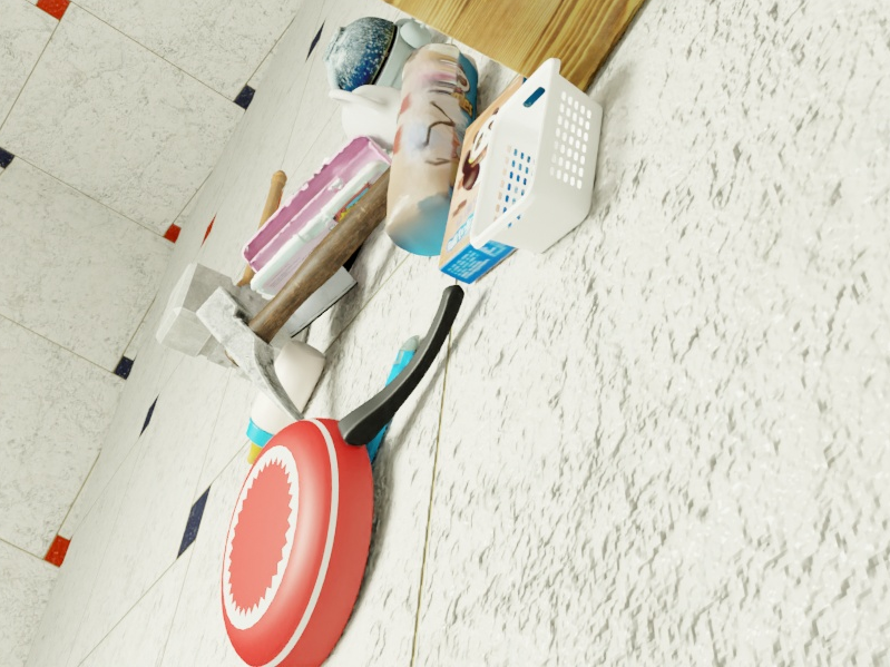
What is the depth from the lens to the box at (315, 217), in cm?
111.2
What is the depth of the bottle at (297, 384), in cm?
110.6
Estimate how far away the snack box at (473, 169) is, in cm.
80.0
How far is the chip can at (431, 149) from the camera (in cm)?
93.0
